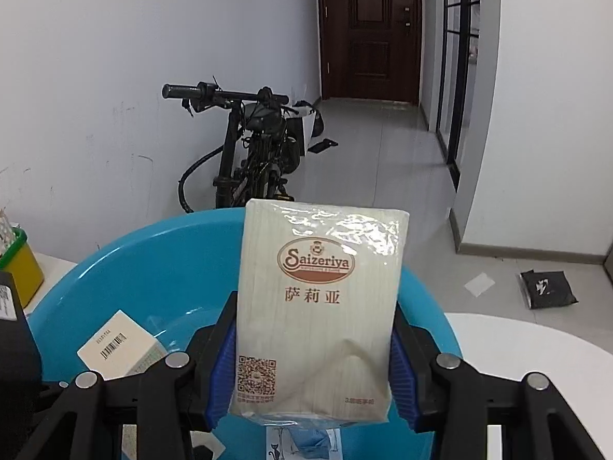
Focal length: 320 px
[request] If a portrait-mode effect kept the foreground crisp and blurred the background, which of the cream Saizeriya napkin pack located at (321, 286) or the bicycle located at (253, 151) would end up sharper?
[reply] the cream Saizeriya napkin pack
[request] If the camera swivels sideways, in which direction, left or right, is the barcode box located at (124, 346) lost before it is ever centred?
[reply] right
[request] If a fog effect that thickens with distance were added to this image, which of the bicycle located at (253, 151) or the cream Saizeriya napkin pack located at (321, 286) would look more washed out?
[reply] the bicycle
